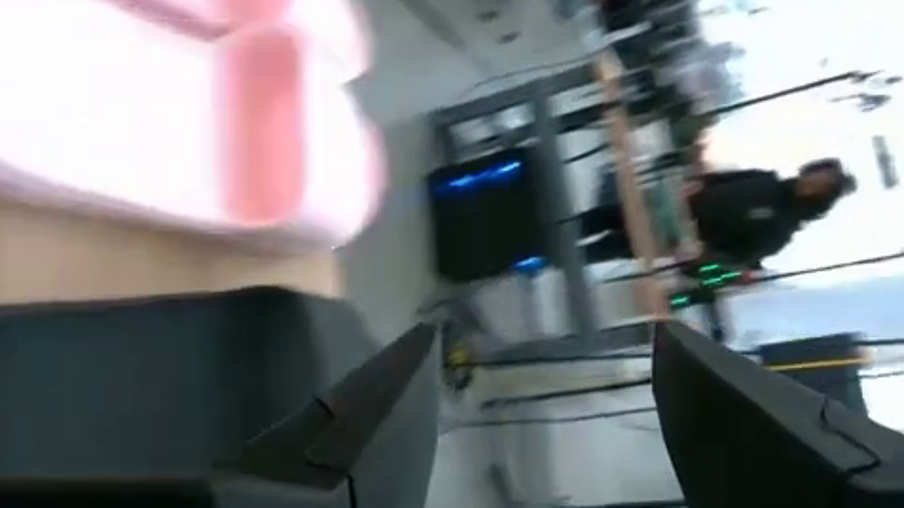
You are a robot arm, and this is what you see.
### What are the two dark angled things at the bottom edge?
gripper fingers

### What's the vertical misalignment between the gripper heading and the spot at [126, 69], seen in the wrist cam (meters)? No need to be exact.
0.04 meters up

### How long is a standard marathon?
about 42.2 km

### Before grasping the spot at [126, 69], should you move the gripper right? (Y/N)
N

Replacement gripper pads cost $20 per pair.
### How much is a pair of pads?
$20

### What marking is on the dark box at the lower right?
a yellow stripe

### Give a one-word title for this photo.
Workshop

